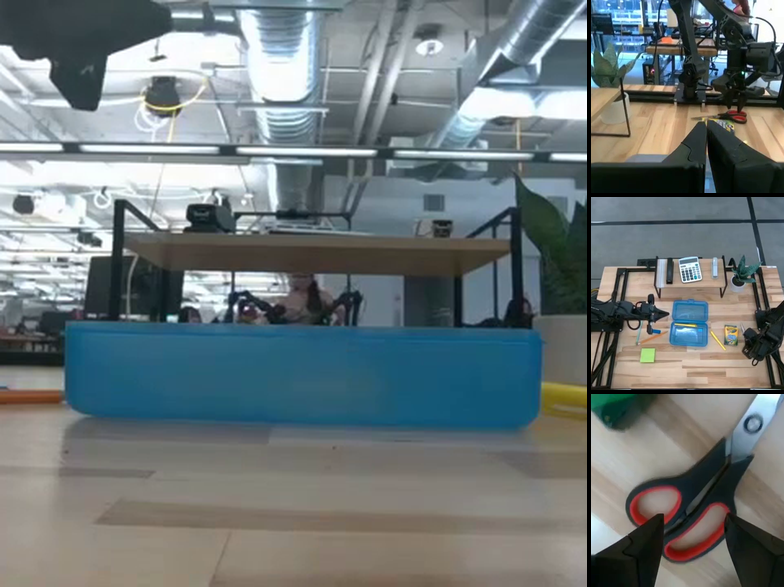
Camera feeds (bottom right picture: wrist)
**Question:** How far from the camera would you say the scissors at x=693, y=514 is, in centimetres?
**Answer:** 13.4 centimetres

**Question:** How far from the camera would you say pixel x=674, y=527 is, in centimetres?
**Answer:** 13.9 centimetres

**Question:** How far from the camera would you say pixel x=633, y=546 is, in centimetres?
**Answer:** 6.3 centimetres

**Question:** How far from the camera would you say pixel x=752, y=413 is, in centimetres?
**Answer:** 11.2 centimetres

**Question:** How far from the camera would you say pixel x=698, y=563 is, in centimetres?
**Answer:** 15.9 centimetres

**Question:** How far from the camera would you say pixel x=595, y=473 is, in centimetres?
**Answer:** 13.2 centimetres

